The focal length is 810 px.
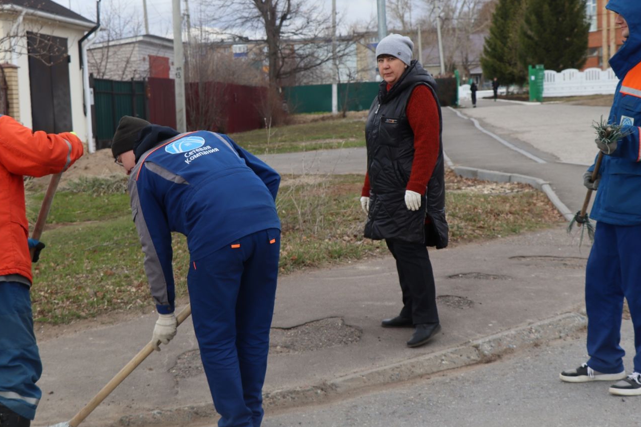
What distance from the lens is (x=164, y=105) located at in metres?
27.9

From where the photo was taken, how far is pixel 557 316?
5841 millimetres

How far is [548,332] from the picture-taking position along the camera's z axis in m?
5.59

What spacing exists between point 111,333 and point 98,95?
19.3m

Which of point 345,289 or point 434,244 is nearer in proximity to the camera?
point 434,244

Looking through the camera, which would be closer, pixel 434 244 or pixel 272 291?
pixel 272 291

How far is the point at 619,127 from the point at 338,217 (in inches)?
228

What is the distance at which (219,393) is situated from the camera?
12.3 ft

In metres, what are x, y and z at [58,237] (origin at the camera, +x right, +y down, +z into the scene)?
(-3.24, 0.29, 9.90)

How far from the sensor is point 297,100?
49.0 m

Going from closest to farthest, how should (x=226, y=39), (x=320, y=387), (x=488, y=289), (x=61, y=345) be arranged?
(x=320, y=387)
(x=61, y=345)
(x=488, y=289)
(x=226, y=39)

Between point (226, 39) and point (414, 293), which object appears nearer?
point (414, 293)

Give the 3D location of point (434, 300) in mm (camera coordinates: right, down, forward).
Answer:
(746, 568, 5386)

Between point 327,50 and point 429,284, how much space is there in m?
44.7

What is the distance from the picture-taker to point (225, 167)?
3659mm

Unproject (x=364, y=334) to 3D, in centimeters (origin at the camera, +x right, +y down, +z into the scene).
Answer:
(30, 82, 555)

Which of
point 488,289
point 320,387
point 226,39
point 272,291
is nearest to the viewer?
point 272,291

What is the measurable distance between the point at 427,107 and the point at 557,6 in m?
43.2

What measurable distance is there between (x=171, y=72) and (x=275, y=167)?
27.2 m

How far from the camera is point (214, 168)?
363 centimetres

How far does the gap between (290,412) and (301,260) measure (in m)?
3.39

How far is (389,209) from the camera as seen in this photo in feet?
17.0

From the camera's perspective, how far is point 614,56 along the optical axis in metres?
4.28
